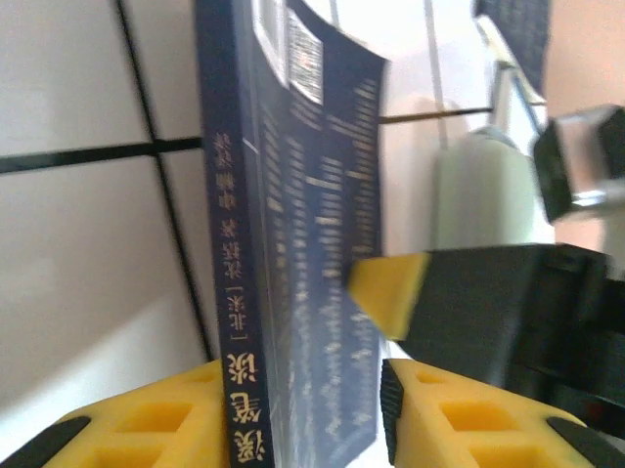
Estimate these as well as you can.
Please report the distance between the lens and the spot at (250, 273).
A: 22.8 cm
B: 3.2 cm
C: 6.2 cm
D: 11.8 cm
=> C: 6.2 cm
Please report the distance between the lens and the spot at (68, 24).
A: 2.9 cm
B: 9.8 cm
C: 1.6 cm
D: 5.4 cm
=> B: 9.8 cm
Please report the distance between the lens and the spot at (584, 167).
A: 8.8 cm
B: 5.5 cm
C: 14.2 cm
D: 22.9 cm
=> C: 14.2 cm
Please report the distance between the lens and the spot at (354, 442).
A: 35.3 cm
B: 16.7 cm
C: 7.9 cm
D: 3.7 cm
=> B: 16.7 cm
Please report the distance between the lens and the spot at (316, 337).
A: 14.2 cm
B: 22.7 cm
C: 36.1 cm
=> A: 14.2 cm
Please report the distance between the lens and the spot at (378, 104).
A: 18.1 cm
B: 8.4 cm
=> A: 18.1 cm
